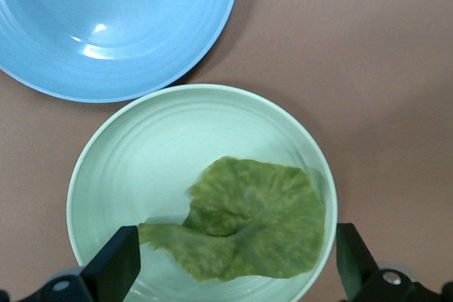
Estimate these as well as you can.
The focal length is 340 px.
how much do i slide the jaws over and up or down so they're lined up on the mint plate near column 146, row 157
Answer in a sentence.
It needs 0.077 m left and 0.009 m up.
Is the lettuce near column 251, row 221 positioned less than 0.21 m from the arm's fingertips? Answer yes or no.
yes
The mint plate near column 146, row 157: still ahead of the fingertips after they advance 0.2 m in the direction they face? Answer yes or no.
no
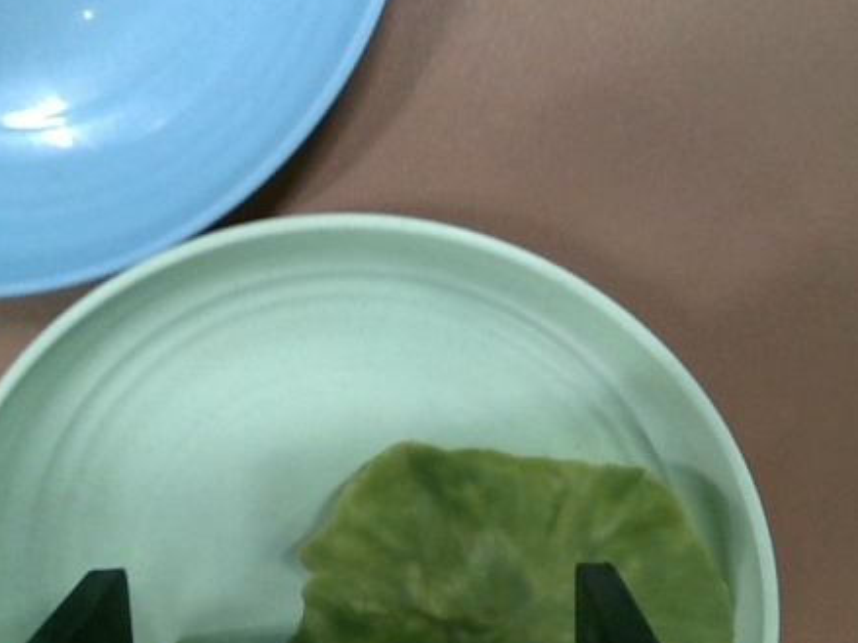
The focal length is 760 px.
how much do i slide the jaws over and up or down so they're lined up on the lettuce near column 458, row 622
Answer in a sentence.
It needs 0.024 m right and 0.024 m down.
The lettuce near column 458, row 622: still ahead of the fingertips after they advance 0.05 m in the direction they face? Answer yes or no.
no
